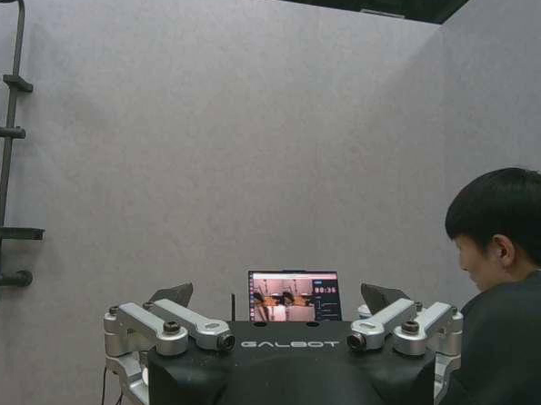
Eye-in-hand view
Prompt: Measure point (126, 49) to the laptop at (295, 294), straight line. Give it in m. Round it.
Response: Around 1.2 m.

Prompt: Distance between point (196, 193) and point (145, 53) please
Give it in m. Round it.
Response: Around 0.6 m.

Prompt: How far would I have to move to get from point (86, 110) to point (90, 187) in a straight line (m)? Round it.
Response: Around 0.3 m.

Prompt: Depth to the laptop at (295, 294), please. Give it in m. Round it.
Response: Around 1.3 m.

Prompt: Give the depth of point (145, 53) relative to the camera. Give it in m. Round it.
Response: Around 1.4 m.

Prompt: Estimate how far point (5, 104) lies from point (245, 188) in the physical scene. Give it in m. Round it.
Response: Around 1.0 m.

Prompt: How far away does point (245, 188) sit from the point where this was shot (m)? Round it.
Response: Around 1.5 m.

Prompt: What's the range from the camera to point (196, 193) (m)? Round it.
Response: Around 1.4 m.

